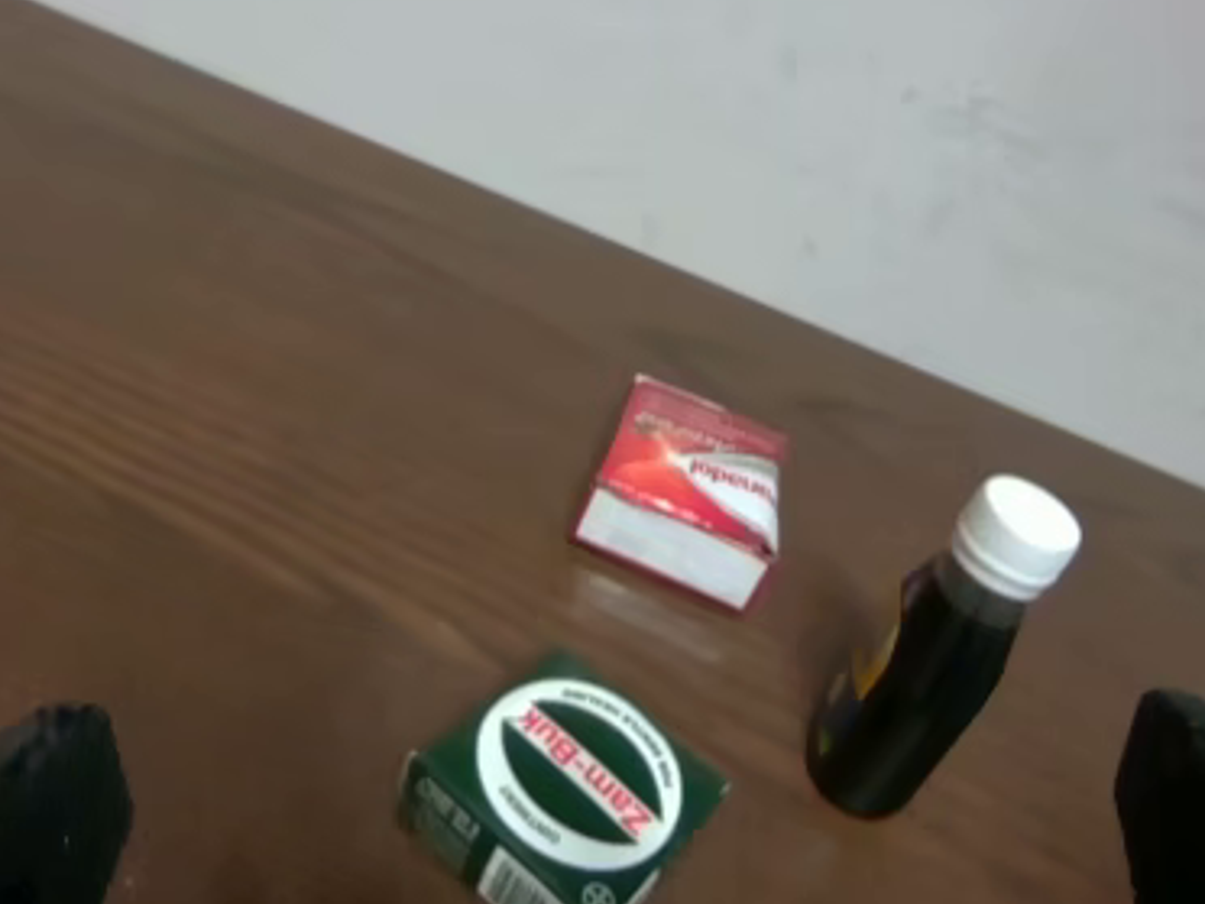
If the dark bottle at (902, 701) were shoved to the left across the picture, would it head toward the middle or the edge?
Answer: the middle
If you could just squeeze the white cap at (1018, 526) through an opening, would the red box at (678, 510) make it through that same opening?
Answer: no
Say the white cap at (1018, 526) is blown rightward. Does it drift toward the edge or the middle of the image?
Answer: the edge
